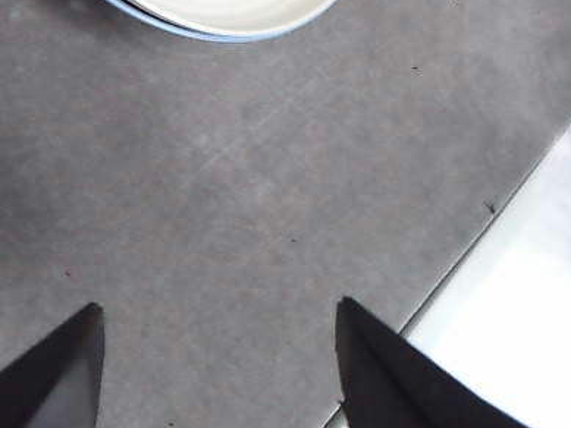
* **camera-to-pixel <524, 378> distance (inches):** 17.1
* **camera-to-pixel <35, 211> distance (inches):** 12.5
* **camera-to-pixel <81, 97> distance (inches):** 13.4
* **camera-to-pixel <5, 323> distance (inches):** 11.8
